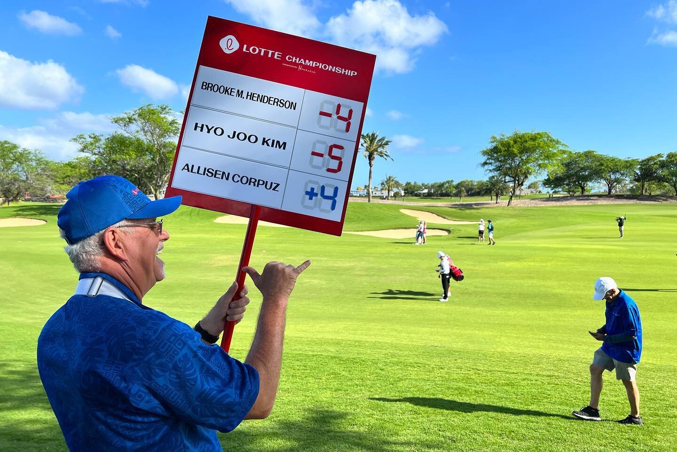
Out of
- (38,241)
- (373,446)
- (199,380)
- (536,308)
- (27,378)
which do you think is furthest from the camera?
(38,241)

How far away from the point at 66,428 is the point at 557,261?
26730mm

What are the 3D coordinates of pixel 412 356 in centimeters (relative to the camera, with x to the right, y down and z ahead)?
(139, 246, 1010)

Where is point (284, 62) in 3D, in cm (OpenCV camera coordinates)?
(-35, -105, 346)

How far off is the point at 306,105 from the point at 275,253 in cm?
2740

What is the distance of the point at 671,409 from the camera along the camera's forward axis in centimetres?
743

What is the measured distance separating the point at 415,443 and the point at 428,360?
13.4ft

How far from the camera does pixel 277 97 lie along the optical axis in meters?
3.46

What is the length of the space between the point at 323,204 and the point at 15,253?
28804 millimetres

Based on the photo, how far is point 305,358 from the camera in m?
9.45

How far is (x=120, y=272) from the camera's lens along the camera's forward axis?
220 centimetres

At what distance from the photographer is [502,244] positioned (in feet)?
116

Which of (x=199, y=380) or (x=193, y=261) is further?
(x=193, y=261)

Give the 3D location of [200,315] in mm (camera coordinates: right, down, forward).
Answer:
(-3770, 2447, 14680)

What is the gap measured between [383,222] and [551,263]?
95.9 ft

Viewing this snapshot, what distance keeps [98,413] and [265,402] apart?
60 cm

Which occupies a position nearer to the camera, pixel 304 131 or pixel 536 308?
pixel 304 131

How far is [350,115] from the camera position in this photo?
135 inches

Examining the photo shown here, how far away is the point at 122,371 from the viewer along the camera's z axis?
6.11 ft

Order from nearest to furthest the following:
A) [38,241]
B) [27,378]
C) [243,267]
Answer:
[243,267] → [27,378] → [38,241]

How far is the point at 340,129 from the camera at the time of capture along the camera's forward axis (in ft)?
11.3

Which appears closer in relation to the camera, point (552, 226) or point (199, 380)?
point (199, 380)

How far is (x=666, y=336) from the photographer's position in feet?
41.3
